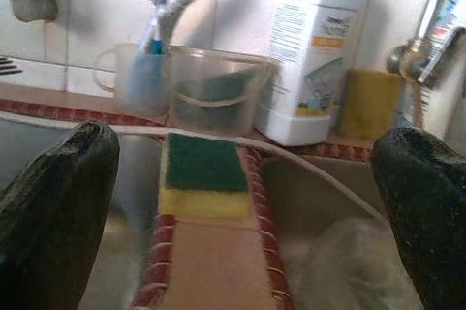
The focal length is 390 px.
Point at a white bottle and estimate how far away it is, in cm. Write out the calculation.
Pixel: (313, 46)
Edges: (272, 32), (344, 52)
Size in the image = √((344 - 272)² + (52 - 32)²) = 75 px
True size ≈ 8.3 cm
Depth = focal length · true size / size in the image = 390 · 8.3 / 75 = 43.2 cm
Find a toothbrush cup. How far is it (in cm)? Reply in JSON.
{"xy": [134, 76], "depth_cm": 46.2}
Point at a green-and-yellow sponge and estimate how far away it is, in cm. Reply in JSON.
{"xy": [201, 173], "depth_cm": 31.0}
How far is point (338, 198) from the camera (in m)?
0.463
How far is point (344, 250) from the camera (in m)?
0.414
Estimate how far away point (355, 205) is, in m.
0.469
